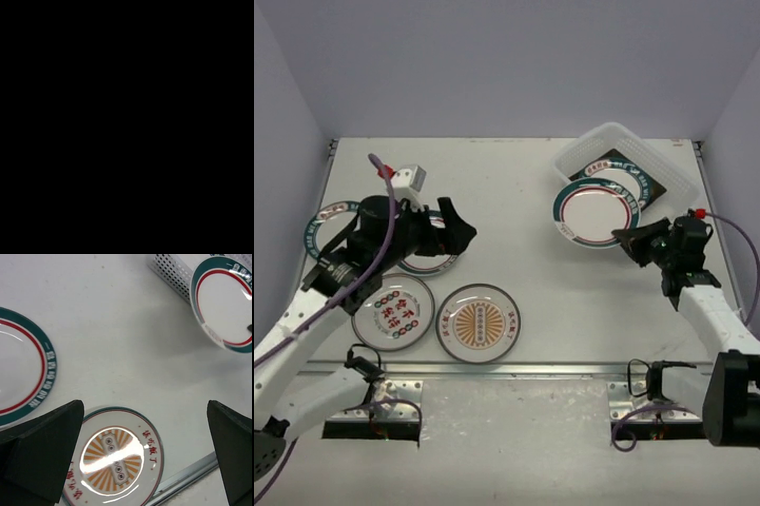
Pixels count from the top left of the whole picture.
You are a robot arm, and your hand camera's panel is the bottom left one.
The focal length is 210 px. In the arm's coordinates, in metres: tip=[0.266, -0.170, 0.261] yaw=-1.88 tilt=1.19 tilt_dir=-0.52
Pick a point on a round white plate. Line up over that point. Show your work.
Round white plate: at (230, 302)
Where the gripper would land: (84, 422)
Gap right in the picture ≈ 0.236 m
Gap up in the picture ≈ 0.231 m
Picture right, in the arm's axes = (cos(yaw), sin(yaw)) = (cos(-1.88), sin(-1.88)) = (-0.304, -0.953)
Picture up, in the arm's axes = (-sin(yaw), cos(yaw)) = (0.953, -0.304)
Move = gap right × picture right + gap up × picture up = 0.236 × (-0.304, -0.953) + 0.231 × (0.953, -0.304) = (0.148, -0.295) m
New position = tip + move = (0.266, -0.170) + (0.148, -0.295) = (0.414, -0.465) m
Distance to move = √(0.148² + (-0.295)²) = 0.330 m
Lined up already (within 0.02 m)? 0.330 ≥ 0.02, so no
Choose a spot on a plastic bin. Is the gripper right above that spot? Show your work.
Plastic bin: at (179, 273)
Where the gripper would land: (84, 422)
Gap right in the picture ≈ 0.166 m
Gap up in the picture ≈ 0.327 m
Picture right, in the arm's axes = (cos(yaw), sin(yaw)) = (cos(-1.88), sin(-1.88)) = (-0.304, -0.953)
Picture up, in the arm's axes = (-sin(yaw), cos(yaw)) = (0.953, -0.304)
Move = gap right × picture right + gap up × picture up = 0.166 × (-0.304, -0.953) + 0.327 × (0.953, -0.304) = (0.261, -0.258) m
New position = tip + move = (0.266, -0.170) + (0.261, -0.258) = (0.527, -0.428) m
Distance to move = √(0.261² + (-0.258)²) = 0.367 m
Lined up (within 0.02 m)? 0.367 ≥ 0.02, so no
